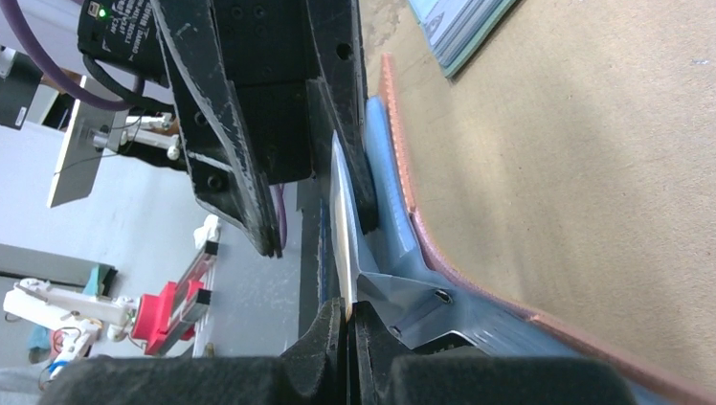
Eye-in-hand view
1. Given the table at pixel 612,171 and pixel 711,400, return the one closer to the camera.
Pixel 711,400.
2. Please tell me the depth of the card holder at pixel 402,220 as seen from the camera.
5.4 in.
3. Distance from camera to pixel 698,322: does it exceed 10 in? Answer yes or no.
No.
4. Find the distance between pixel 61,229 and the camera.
99.3 in.
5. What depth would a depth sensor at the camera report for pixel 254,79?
7.6 in.
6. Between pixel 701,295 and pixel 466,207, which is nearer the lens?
Pixel 701,295.
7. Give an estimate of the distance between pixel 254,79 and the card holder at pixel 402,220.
4.1 in.
